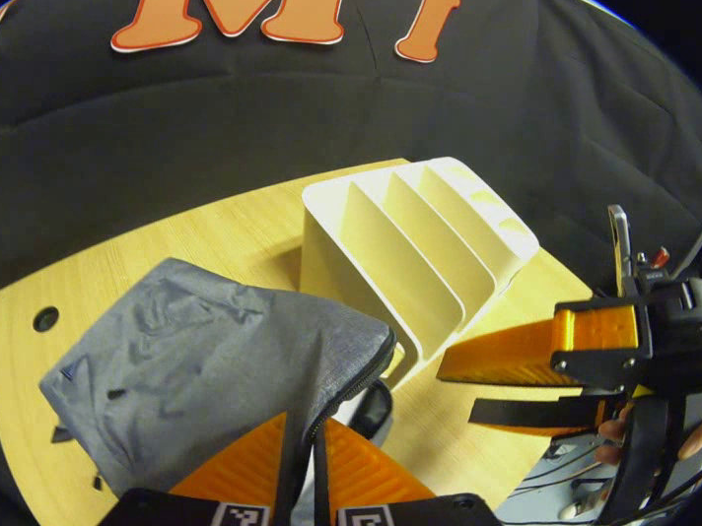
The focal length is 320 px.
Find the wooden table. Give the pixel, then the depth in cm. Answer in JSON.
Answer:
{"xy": [223, 230], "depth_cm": 57.8}

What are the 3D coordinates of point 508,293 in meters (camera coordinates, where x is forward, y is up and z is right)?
(0.599, -0.062, 0.332)

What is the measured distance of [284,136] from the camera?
0.613m

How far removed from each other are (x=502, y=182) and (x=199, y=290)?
125.4cm

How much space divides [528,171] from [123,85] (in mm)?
1320

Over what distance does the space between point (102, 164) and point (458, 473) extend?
769 mm

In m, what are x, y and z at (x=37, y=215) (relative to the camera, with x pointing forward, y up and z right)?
(0.334, 0.119, -0.526)

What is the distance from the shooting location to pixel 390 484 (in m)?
0.076

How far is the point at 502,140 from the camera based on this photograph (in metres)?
1.092

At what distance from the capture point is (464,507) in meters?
0.056

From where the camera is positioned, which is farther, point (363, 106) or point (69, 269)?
point (363, 106)

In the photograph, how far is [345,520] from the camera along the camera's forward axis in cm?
5.3

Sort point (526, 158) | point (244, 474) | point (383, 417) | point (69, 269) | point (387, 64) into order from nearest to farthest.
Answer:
point (244, 474)
point (383, 417)
point (69, 269)
point (387, 64)
point (526, 158)

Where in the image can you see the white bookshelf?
(420,250)

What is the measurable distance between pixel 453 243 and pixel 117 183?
56.6 centimetres

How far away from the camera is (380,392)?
1.171ft

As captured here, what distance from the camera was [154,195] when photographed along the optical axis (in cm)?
50.6

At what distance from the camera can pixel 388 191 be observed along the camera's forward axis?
487 mm

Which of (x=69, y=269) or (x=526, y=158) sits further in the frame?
(x=526, y=158)

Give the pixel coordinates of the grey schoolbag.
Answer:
[203, 378]
